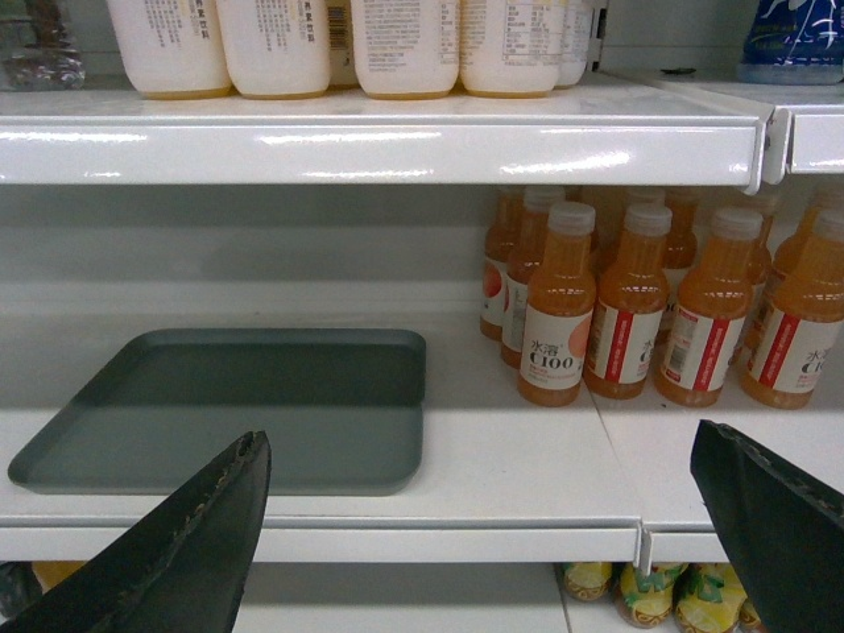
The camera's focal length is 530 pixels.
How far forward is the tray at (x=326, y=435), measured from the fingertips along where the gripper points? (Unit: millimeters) 286 millimeters
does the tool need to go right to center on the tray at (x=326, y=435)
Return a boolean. False
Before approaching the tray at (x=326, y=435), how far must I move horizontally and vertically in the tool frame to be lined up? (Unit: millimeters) Left: 109 millimeters, down: 255 millimeters
